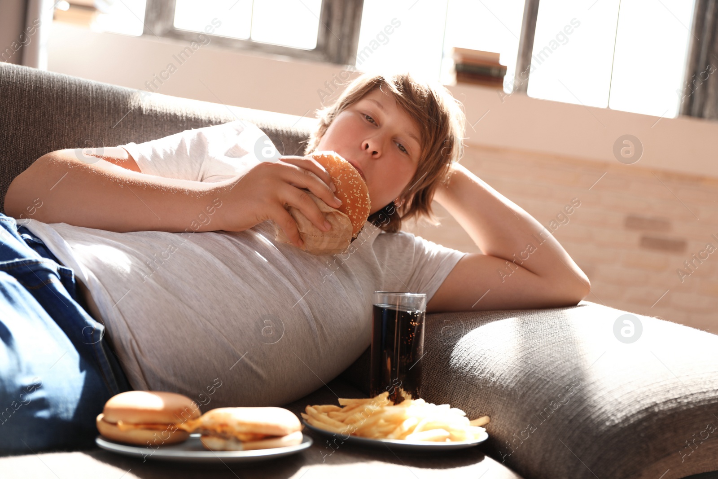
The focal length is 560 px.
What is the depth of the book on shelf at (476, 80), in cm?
292.0
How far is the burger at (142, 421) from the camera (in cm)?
70.0
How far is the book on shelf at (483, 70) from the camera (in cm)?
292.0
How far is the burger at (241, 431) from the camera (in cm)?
70.1
